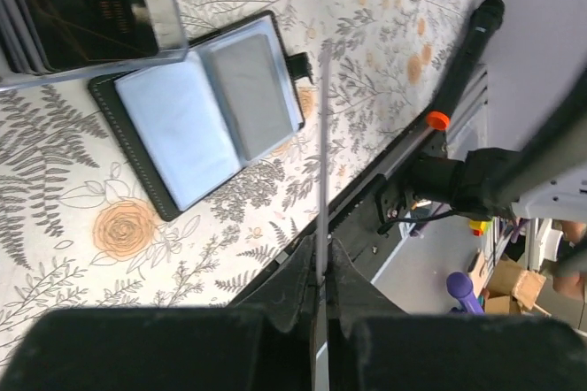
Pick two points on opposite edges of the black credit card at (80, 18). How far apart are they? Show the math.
Real size ≈ 5.1 cm
Edges: (35, 25), (146, 8)
Apparent size = √((146 − 35)² + (25 − 8)²) = 112 px
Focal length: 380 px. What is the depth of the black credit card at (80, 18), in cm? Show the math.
Depth = focal length × real size / apparent size = 380 × 5.1 / 112 = 17.3 cm
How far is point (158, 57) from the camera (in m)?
0.209
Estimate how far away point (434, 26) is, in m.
0.532
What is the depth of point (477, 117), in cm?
72.9
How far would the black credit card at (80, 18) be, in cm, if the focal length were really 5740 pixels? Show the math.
Depth = focal length × real size / apparent size = 5740 × 5.1 / 112 = 261.4 cm
